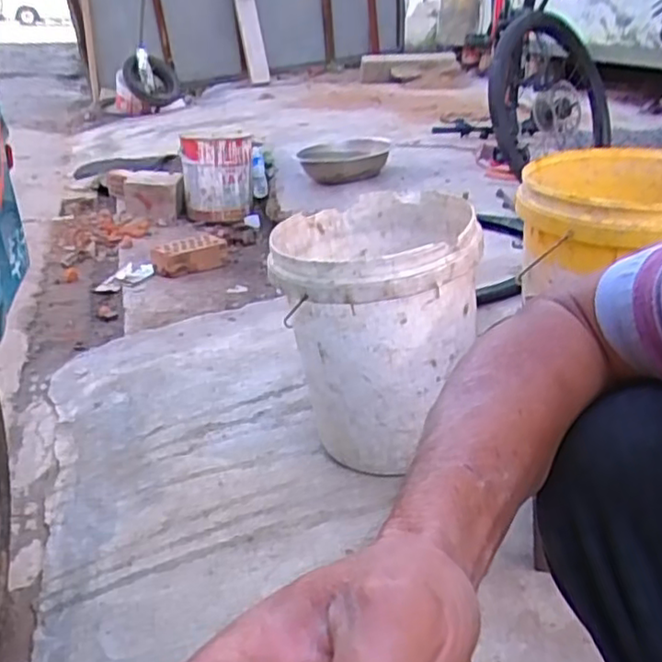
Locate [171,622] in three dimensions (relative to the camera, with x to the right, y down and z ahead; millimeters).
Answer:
(-199, 363, 850)

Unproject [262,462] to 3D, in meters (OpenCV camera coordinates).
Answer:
(-0.110, 0.211, 1.096)

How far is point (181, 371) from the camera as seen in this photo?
140.8cm

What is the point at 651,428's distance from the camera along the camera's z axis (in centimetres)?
33.0

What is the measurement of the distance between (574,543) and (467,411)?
9.6 centimetres

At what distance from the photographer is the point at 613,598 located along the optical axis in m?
0.333

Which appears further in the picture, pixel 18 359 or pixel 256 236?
pixel 256 236

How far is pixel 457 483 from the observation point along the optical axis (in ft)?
0.936

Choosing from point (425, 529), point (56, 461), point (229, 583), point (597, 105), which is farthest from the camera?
point (597, 105)

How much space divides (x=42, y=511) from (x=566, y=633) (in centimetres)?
82.5

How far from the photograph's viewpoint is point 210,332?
1.551m

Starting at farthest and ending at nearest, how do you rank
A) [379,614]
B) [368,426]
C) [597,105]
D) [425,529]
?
[597,105], [368,426], [425,529], [379,614]

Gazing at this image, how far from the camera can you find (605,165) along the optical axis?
1041mm

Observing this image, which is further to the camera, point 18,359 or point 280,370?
point 18,359

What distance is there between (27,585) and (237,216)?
1786mm

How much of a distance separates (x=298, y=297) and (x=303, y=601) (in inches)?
27.73

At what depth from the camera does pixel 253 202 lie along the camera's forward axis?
2.581 metres

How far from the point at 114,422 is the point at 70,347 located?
496mm

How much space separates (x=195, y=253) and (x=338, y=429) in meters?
1.259

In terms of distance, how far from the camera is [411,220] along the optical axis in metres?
1.093

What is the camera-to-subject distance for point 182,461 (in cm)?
114.0

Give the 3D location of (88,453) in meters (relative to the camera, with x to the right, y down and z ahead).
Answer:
(-0.436, 0.221, 1.224)

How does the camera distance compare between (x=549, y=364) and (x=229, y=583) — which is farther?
(x=229, y=583)
